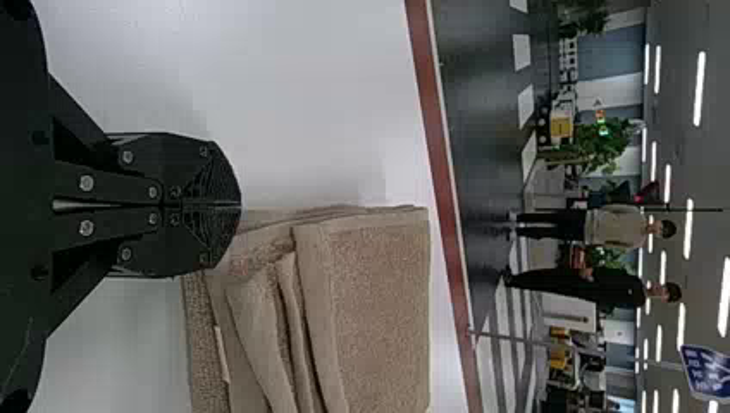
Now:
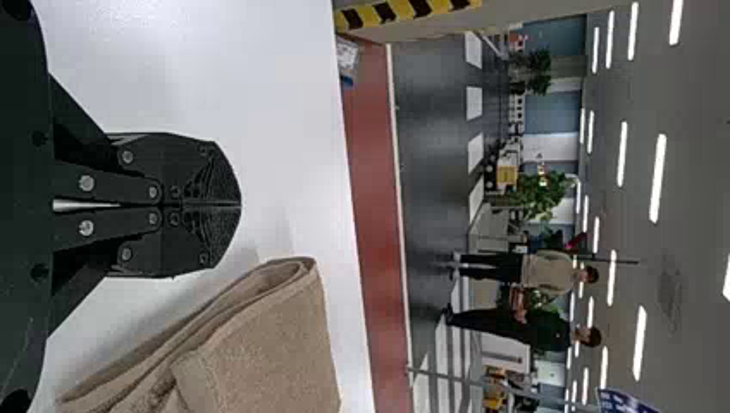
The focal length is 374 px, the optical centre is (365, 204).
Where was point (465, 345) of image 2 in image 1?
[526, 306]
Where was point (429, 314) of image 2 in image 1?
[487, 276]
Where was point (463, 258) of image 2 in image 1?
[520, 218]
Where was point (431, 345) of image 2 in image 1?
[491, 307]
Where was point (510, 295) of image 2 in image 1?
[571, 253]
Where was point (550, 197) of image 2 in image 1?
[612, 146]
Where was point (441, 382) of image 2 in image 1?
[503, 344]
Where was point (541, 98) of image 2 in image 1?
[597, 39]
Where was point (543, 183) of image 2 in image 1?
[603, 132]
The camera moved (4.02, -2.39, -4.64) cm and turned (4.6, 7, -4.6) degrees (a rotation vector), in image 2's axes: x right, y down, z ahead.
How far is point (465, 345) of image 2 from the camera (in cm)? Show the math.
In image 1: (526, 306)
Lens distortion: small
Without the rotation = (526, 306) rotated by (-4.6, -7, 4.6) degrees = (468, 345)
Parallax in x = 468 - 465 = 3 px, too small to triangulate
Depth by eye ~ 618.6 cm
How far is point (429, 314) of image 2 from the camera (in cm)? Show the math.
In image 1: (487, 276)
Lens distortion: small
Without the rotation = (487, 276) rotated by (-4.6, -7, 4.6) degrees = (433, 313)
Parallax in x = 433 - 429 = 4 px, too small to triangulate
Depth by eye ~ 425.8 cm
